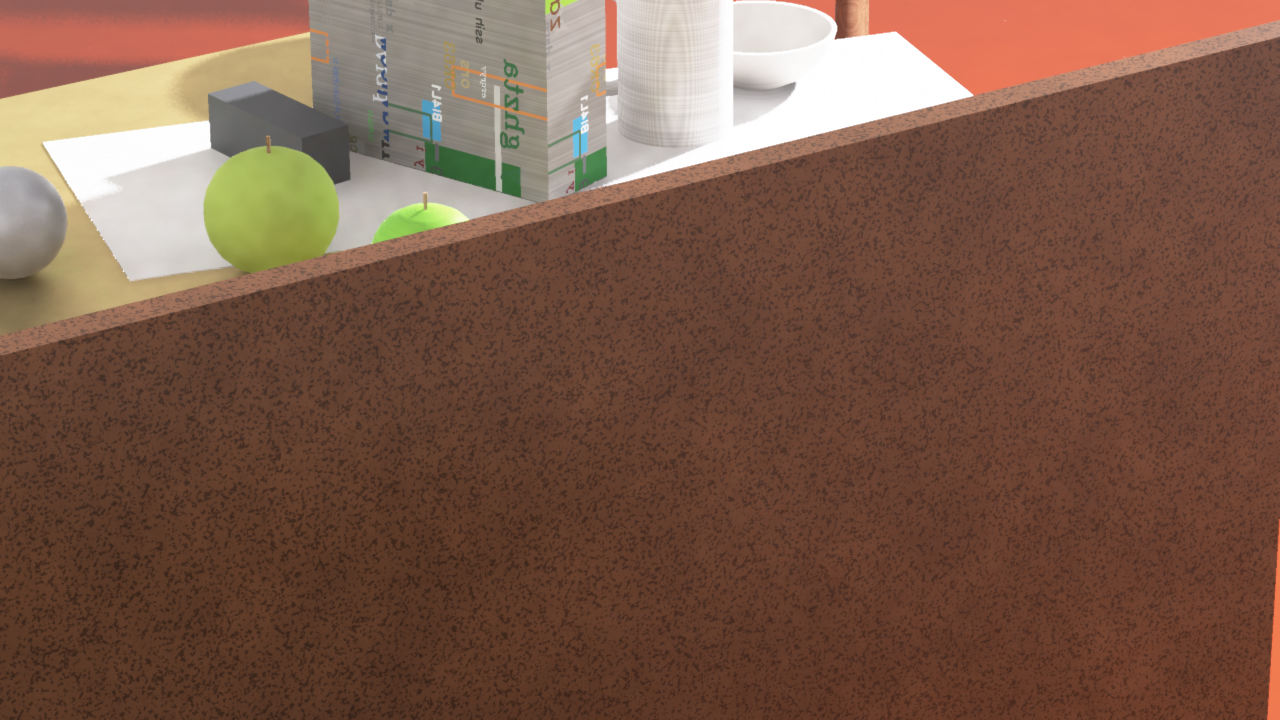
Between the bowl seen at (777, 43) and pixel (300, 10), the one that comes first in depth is the bowl seen at (777, 43).
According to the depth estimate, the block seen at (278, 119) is 9 feet from the camera.
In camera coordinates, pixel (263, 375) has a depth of 6 feet.
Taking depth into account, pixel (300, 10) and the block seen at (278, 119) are 8 feet apart.
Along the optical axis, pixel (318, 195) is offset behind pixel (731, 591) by 1 foot.
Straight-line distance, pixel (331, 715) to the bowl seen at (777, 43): 3 feet.
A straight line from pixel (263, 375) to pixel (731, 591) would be 1 foot long.
